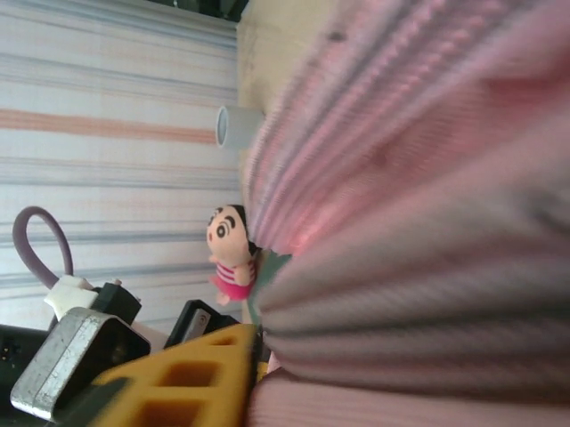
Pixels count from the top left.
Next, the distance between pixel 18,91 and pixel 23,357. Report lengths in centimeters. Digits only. 64.3
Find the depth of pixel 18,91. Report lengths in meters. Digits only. 0.644
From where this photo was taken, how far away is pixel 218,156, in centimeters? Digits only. 80.9
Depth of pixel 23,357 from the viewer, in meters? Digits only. 0.195
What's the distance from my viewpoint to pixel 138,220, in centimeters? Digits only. 73.3
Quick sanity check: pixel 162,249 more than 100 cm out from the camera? Nope.
